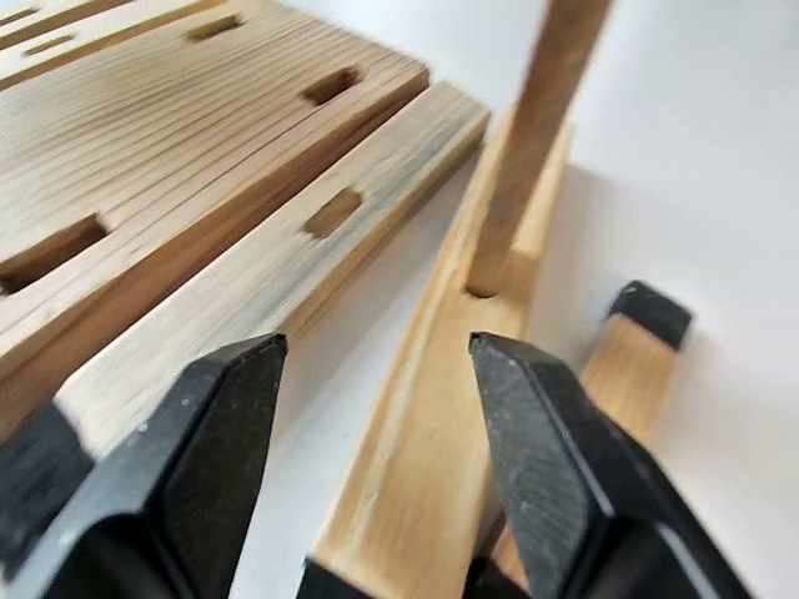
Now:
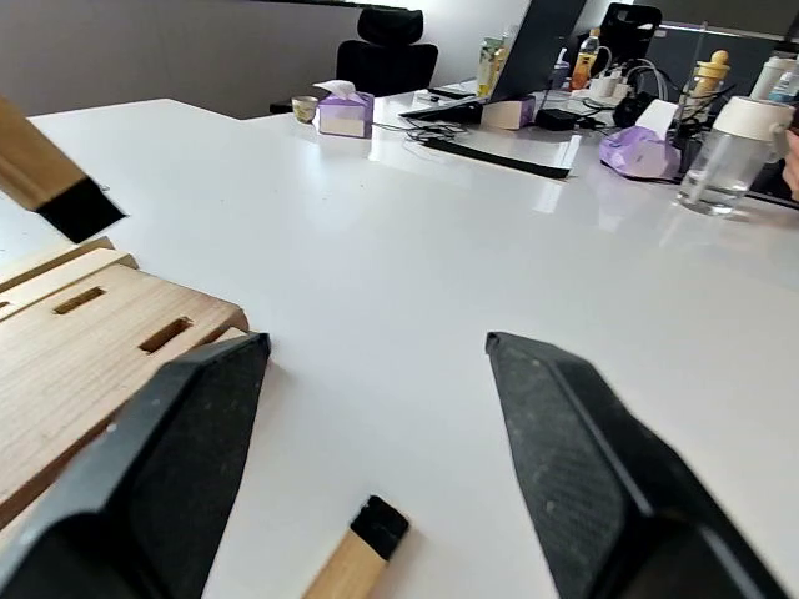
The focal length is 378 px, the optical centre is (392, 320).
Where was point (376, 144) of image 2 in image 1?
out of view
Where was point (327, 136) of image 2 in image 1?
out of view
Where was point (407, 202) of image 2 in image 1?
out of view
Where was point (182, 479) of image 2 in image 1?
on the gripper
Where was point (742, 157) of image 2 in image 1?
out of view
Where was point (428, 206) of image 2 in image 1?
out of view
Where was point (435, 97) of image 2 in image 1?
out of view
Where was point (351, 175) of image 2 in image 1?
out of view
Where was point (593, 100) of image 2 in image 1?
out of view
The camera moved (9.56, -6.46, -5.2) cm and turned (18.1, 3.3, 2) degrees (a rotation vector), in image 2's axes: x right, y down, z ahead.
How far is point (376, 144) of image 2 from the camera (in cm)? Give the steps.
Same point in image 1: out of view, so can't triangulate
Depth ≈ 72.5 cm
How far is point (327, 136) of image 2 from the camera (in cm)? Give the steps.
Same point in image 1: out of view, so can't triangulate
Depth ≈ 74.0 cm
